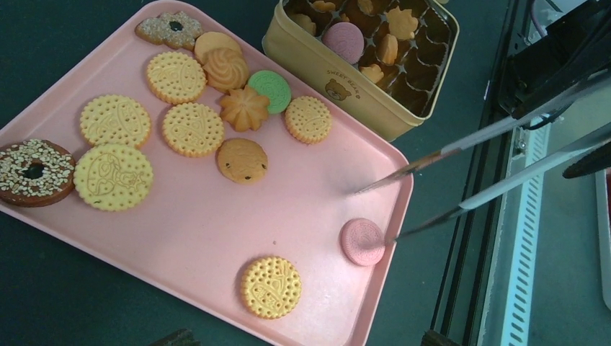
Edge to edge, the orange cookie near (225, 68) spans 3.6 cm.
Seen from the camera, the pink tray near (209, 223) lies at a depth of 24.9 cm.
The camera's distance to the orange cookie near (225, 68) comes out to 27.5 cm.
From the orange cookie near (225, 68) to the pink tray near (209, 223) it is 13.5 cm.
